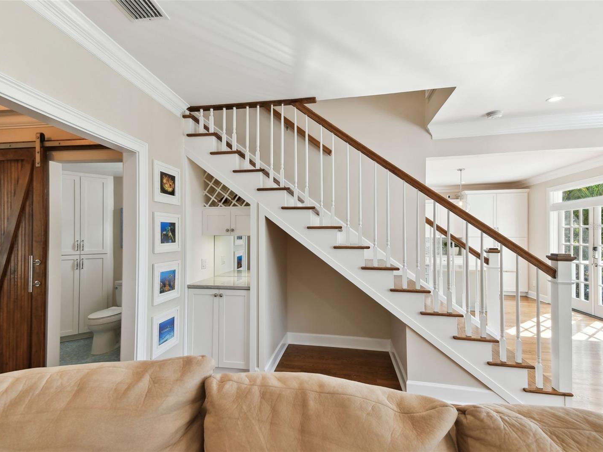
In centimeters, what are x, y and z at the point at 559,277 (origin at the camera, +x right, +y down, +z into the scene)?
(178, 35, 204)

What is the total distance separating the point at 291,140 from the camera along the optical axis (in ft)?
10.8

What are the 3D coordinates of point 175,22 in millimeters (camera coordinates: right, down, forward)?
(-742, -1197, 1606)

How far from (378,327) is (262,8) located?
320 centimetres

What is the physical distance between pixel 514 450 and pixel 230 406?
725 millimetres

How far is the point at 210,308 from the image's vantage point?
266 centimetres

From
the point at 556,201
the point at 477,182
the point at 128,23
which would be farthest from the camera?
the point at 477,182

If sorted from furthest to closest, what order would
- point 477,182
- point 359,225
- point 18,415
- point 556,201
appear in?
1. point 477,182
2. point 556,201
3. point 359,225
4. point 18,415

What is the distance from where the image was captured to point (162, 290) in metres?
2.30

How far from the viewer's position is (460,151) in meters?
3.11

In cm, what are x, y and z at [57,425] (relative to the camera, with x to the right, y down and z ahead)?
(-72, 59, 78)

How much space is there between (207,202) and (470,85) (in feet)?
8.89

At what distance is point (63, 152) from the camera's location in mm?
2323

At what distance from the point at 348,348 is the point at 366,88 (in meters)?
2.76

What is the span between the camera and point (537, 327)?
218 centimetres

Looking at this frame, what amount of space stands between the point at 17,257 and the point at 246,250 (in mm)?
2079

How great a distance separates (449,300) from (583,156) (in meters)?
4.10

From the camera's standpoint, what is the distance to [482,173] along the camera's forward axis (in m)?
5.54

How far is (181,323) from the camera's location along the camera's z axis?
259 cm

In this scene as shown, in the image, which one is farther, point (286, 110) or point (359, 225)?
point (286, 110)

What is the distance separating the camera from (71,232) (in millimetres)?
3410

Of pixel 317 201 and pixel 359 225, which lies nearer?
pixel 359 225

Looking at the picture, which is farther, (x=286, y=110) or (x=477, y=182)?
(x=477, y=182)
